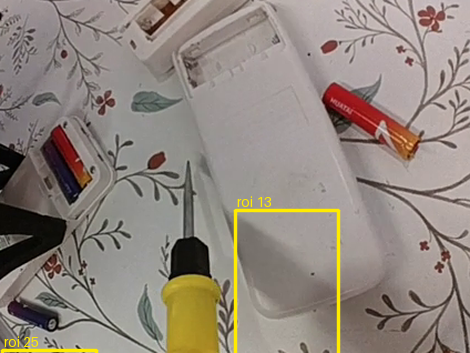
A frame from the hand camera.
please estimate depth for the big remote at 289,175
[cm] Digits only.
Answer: 13.8
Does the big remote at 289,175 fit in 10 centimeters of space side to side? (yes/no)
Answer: yes
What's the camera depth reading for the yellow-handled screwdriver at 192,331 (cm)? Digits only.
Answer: 9.9
